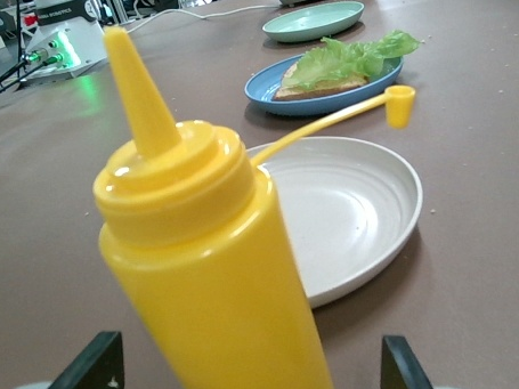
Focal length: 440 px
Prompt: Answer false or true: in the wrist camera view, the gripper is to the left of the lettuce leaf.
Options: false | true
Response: true

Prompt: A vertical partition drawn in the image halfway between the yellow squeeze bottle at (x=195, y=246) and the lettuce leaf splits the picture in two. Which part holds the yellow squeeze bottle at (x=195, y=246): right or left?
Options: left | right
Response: left

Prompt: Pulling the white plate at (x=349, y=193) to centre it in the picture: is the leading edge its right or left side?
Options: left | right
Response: left

